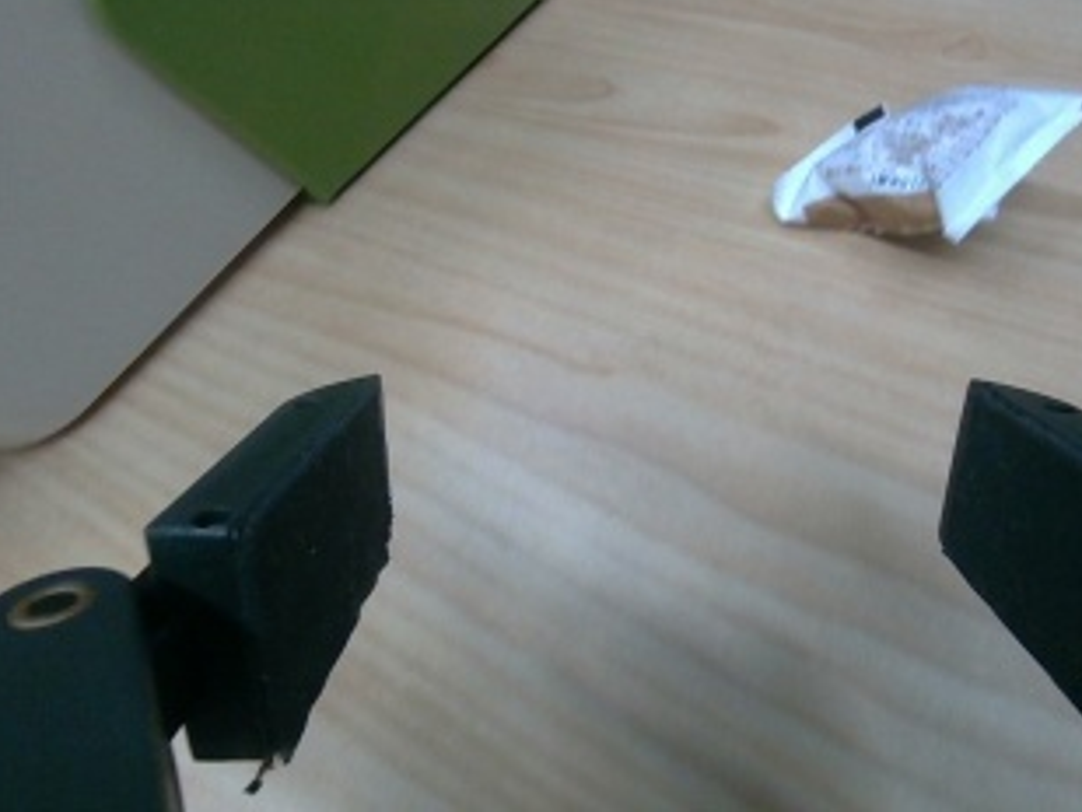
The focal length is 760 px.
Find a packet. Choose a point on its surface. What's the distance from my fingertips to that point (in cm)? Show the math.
Where the fingertips would meet: pixel (650, 435), depth ≈ 11.2 cm
Packet: pixel (915, 173), depth ≈ 16.4 cm
Forward = object depth - fingertip depth = 16.4 - 11.2 = 5.2 cm
Right of the fingertips ≈ 6.1 cm
Down from the fingertips ≈ -5.4 cm
Straight-line distance = sqrt(forward^2 + right^2 + down^2) = sqrt(5.2^2 + 6.1^2 + (-5.4)^2) = 9.7 cm
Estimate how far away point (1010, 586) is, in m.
0.09
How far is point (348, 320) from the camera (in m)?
0.18
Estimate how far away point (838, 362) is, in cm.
16.0
